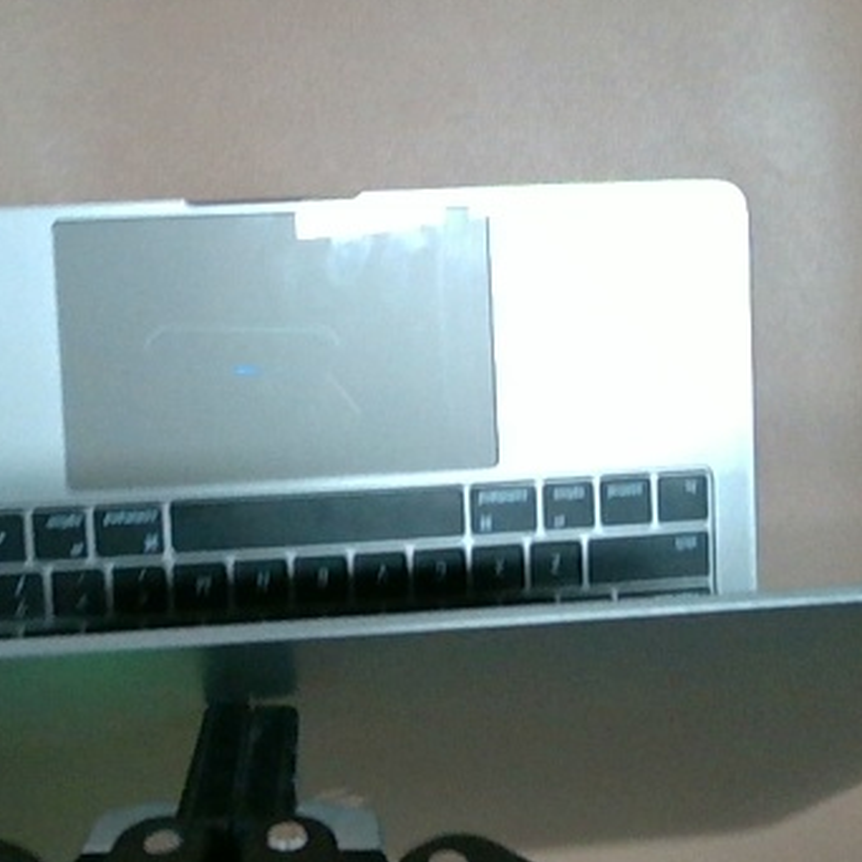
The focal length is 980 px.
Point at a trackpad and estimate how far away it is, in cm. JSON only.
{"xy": [278, 351], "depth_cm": 30.5}
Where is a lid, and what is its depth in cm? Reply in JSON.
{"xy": [709, 701], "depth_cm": 19.7}
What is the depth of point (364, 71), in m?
0.308
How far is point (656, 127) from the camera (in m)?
0.314
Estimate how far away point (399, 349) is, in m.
0.307
